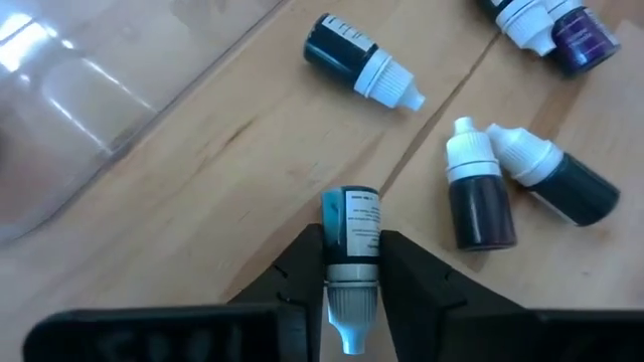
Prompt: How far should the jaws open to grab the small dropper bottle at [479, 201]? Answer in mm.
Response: Looks like 18 mm.

